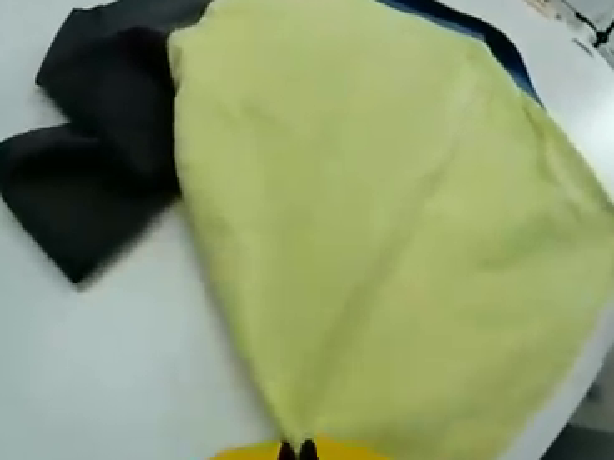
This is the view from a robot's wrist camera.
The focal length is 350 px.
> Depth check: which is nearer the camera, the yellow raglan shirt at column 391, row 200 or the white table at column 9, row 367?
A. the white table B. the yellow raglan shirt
A. the white table
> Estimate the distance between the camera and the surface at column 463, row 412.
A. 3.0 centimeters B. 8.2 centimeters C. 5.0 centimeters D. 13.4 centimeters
D. 13.4 centimeters
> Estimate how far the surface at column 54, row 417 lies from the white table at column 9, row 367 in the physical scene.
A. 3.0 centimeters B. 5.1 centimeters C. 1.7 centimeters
A. 3.0 centimeters
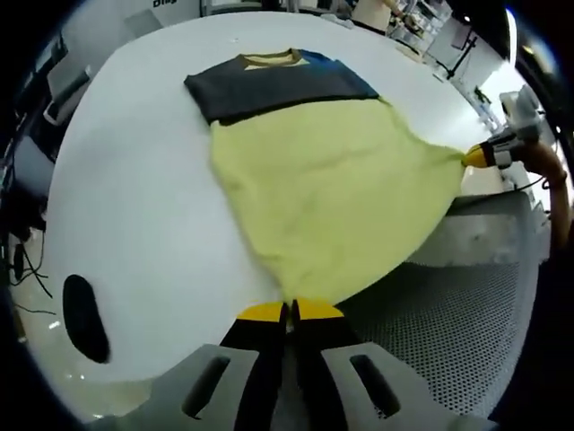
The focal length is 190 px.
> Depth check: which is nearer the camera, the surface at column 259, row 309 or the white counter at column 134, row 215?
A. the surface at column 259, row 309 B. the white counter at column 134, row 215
A. the surface at column 259, row 309
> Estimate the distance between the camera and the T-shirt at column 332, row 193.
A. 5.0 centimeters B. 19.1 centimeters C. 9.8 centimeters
B. 19.1 centimeters
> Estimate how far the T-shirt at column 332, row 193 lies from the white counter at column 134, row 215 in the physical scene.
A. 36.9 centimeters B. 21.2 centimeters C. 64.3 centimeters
B. 21.2 centimeters
